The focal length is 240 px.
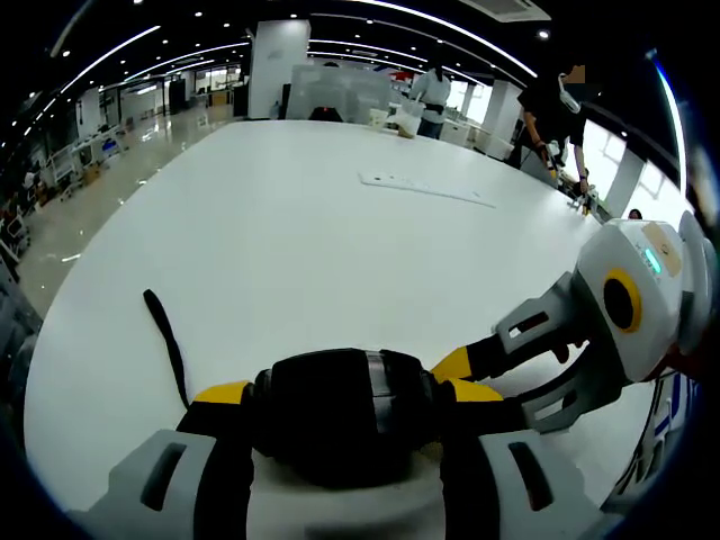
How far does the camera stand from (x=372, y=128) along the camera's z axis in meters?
0.762

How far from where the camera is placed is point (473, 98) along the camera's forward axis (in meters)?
4.478

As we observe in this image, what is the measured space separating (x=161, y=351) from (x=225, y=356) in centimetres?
6.0

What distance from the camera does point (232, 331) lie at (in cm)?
16.9

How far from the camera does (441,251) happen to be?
0.285 metres

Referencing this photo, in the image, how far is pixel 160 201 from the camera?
11.20 inches

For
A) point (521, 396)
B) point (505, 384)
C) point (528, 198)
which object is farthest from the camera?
point (528, 198)

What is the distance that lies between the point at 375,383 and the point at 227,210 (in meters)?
0.300

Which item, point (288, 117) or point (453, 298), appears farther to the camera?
point (288, 117)

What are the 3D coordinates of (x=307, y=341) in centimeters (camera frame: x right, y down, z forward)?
(-3.6, 5.2, 17.6)

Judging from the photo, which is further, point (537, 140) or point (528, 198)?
point (537, 140)

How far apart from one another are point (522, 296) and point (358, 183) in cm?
31.2

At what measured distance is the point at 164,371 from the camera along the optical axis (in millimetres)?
127

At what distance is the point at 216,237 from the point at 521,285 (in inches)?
15.53

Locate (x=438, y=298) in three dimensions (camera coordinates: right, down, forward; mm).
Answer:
(84, 25, 227)

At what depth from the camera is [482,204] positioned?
440 millimetres

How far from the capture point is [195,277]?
0.198 meters
